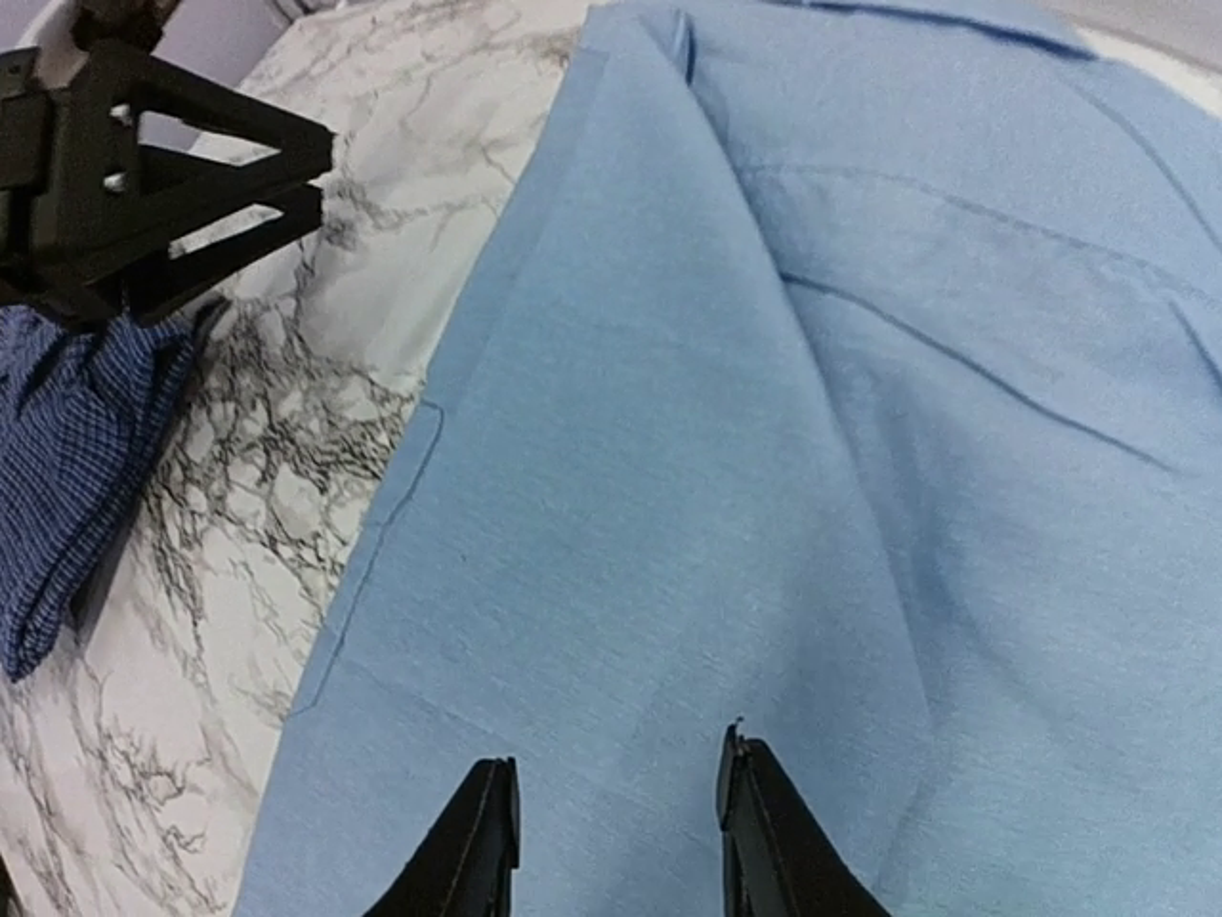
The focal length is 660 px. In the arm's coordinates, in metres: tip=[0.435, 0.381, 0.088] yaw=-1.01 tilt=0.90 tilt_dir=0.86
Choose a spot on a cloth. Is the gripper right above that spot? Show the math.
Cloth: pixel (816, 428)
Going straight down, the gripper lands at: (705, 753)
Offset right in the image ≈ 0.038 m
Offset up in the image ≈ 0.087 m
Image right, in the arm's axes = (cos(yaw), sin(yaw)) = (cos(-1.01), sin(-1.01)) = (0.532, -0.847)
Image up, in the arm's axes = (-sin(yaw), cos(yaw)) = (0.847, 0.532)
Move = offset right · image right + offset up · image up = 0.038 · (0.532, -0.847) + 0.087 · (0.847, 0.532) = (0.094, 0.014) m
Goal = tip + move = (0.435, 0.381) + (0.094, 0.014) = (0.529, 0.395) m
Length of the move = √(0.094² + 0.014²) = 0.095 m
Lined up (within 0.02 m)? 0.095 ≥ 0.02, so no
